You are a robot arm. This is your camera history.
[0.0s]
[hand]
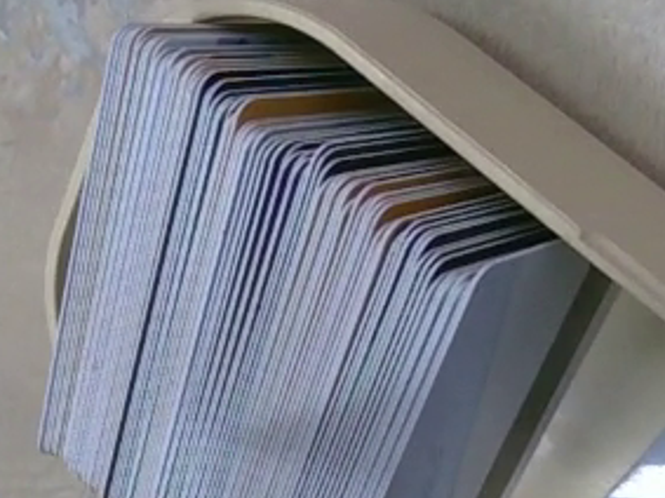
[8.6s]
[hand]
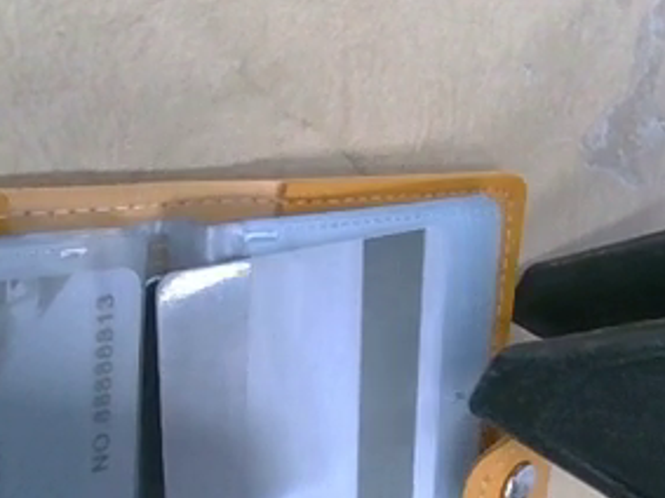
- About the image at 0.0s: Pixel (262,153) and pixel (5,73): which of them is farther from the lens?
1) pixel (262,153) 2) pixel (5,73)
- 2
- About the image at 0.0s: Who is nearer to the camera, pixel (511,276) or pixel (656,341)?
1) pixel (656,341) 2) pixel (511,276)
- 2
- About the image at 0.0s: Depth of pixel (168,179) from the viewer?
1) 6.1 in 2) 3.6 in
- 1
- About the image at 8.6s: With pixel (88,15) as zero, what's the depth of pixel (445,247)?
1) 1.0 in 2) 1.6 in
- 2
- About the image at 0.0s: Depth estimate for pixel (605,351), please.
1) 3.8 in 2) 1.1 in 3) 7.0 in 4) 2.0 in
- 3
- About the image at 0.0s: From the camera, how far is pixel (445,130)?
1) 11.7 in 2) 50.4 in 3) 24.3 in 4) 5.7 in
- 4
